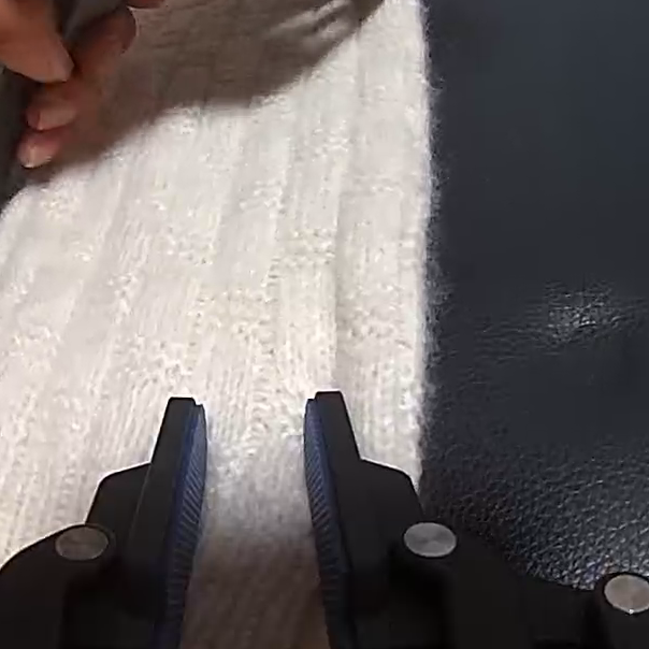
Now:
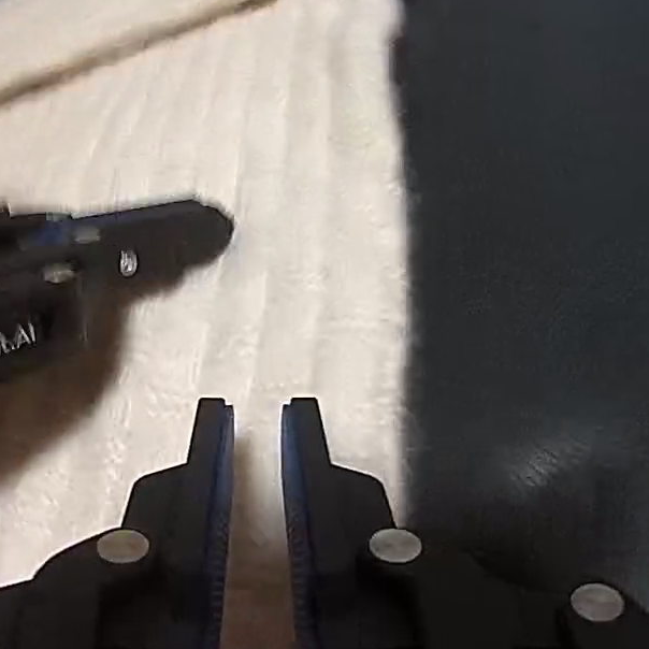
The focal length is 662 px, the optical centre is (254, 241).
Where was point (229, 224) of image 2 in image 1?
moved
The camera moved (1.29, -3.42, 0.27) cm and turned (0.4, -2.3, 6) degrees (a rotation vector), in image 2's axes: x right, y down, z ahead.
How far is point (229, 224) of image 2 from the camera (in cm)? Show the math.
Match in image 1: it moved, so can't triangulate
Depth by eye ≈ 19.0 cm
